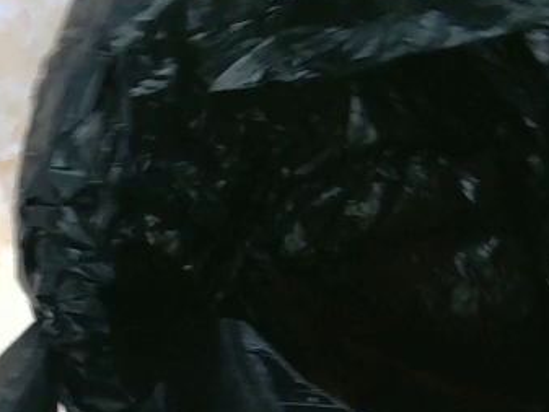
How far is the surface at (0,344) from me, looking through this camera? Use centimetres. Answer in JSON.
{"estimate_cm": 39.0}
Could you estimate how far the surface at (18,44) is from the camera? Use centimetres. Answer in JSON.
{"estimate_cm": 39.5}
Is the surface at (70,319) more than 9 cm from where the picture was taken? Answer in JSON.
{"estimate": true}
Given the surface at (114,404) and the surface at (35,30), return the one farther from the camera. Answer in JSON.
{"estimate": "surface at (35,30)"}
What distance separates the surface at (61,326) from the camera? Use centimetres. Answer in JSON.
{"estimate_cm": 12.1}
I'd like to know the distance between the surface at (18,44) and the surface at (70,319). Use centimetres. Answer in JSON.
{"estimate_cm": 31.6}
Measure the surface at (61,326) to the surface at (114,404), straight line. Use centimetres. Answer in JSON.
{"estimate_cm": 1.9}
